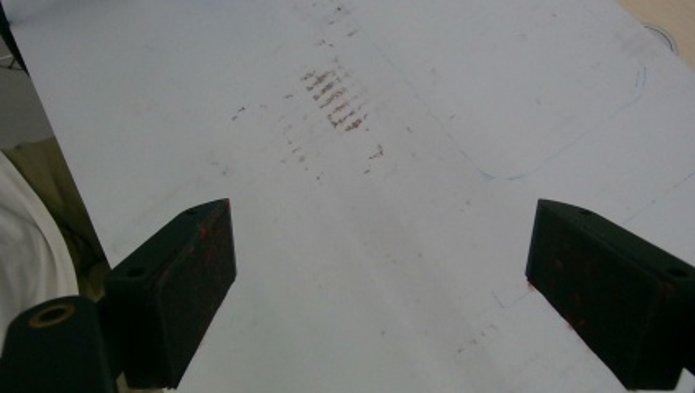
Need depth of pixel (622, 43) from the camera. Give it in inches. Answer: 10.8 inches
What's the z-distance of pixel (518, 45) from the camera? Give it in inches. Answer: 11.2 inches
how far away is pixel (353, 320) from the camera in this shot
Give it in inches. Answer: 9.6 inches
